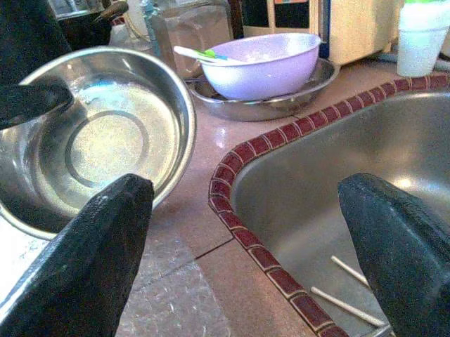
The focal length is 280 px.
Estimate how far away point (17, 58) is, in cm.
39.3
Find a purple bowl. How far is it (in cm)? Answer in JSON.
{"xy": [280, 60], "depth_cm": 27.7}
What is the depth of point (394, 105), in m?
0.34
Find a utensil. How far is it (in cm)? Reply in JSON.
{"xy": [129, 123], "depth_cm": 22.8}
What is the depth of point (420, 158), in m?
0.35
